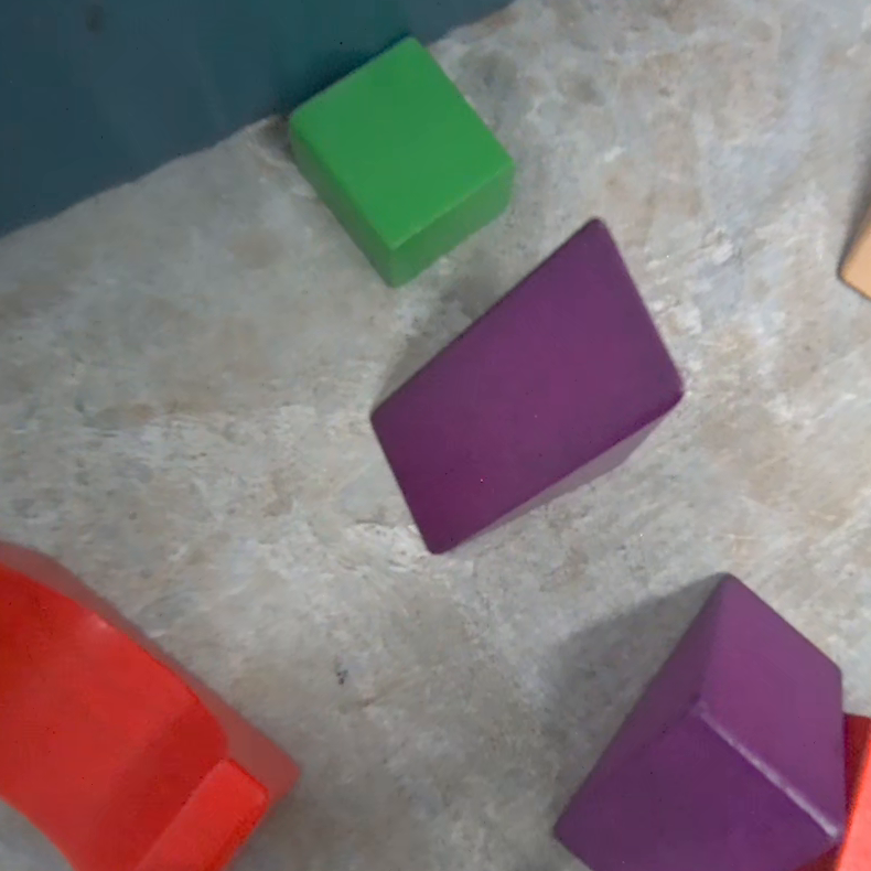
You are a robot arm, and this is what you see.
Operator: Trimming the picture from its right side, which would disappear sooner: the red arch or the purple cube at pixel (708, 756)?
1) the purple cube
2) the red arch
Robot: 1
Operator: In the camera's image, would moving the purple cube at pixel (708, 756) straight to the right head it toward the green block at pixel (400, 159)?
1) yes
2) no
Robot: 2
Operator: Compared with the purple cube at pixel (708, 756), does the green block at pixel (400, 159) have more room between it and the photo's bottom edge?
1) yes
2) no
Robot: 1
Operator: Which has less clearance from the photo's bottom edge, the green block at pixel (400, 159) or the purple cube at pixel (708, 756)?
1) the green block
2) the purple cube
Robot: 2
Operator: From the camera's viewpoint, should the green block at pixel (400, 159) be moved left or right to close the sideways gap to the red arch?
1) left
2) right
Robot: 1
